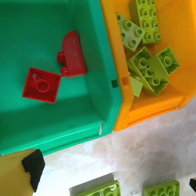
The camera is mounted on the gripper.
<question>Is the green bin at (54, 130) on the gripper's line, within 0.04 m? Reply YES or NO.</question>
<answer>NO</answer>
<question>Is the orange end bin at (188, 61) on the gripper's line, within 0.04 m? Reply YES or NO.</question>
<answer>NO</answer>
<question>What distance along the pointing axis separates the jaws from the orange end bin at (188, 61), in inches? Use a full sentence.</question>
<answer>The along-axis distance from the fingertips to the orange end bin at (188, 61) works out to 5.4 in.</answer>
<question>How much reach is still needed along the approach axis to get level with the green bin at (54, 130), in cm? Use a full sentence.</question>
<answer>Ignoring sideways offset, the green bin at (54, 130) is ahead of the fingertips along the tool axis by 6.6 cm.</answer>
